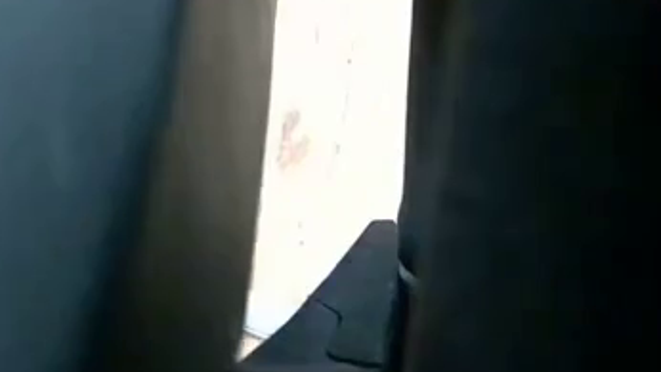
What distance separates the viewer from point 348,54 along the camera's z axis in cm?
36.7

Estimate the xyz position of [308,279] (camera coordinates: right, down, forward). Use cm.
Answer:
(-0.9, 4.0, 27.3)

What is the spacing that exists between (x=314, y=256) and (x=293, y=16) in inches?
7.27

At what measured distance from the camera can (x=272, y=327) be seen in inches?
10.23

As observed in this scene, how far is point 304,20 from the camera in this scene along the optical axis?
15.45 inches

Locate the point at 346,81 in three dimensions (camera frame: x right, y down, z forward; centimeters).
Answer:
(1.0, -6.0, 35.1)

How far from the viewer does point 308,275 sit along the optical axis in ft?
0.899

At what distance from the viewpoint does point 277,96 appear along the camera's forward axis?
349mm

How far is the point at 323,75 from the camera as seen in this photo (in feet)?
1.170

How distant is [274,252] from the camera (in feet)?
0.929

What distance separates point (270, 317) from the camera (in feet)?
0.863

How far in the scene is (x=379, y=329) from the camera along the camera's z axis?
67 millimetres

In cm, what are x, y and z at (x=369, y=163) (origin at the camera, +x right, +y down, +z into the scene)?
(2.0, -1.2, 31.0)
